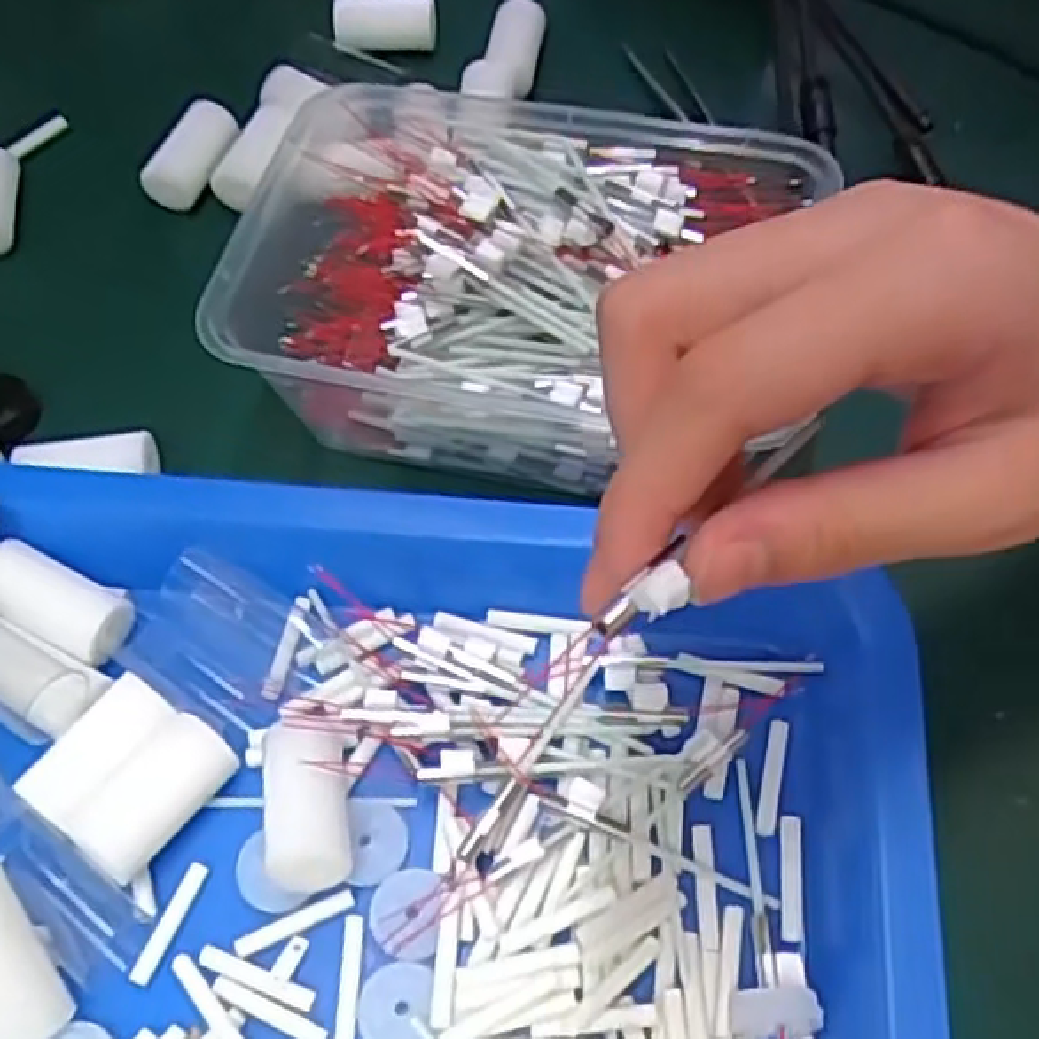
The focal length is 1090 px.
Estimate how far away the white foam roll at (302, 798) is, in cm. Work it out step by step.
Endpoints: (306, 725), (309, 895)
True span ≈ 4.3 cm
Span in pixels = √((309 - 306)² + (895 - 725)²) = 170 px
Distance from the camera = focal length · true span / span in pixels = 1090 · 4.3 / 170 = 27.6 cm
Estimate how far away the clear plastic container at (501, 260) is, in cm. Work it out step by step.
Endpoints: (317, 94), (843, 188)
True span ≈ 16.4 cm
Span in pixels = √((843 - 317)² + (188 - 94)²) = 534 px
Distance from the camera = focal length · true span / span in pixels = 1090 · 16.4 / 534 = 33.5 cm
